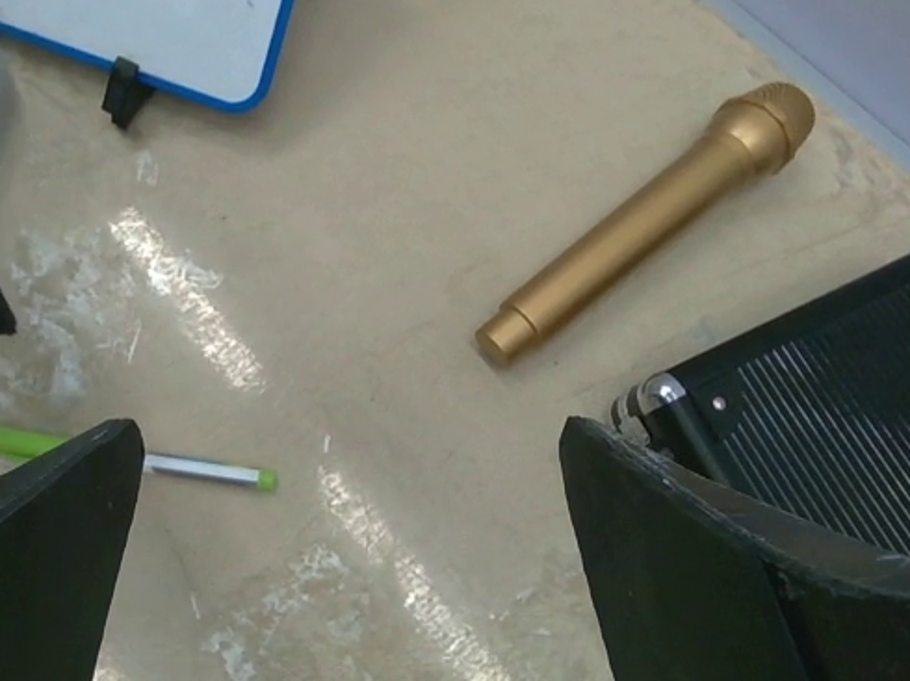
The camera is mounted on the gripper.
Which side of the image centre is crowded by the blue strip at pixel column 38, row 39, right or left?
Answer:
left
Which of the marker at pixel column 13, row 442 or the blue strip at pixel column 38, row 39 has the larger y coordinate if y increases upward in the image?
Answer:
the blue strip
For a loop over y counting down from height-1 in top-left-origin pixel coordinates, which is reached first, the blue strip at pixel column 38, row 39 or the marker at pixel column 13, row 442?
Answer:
the marker
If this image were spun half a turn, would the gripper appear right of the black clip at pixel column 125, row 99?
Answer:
no
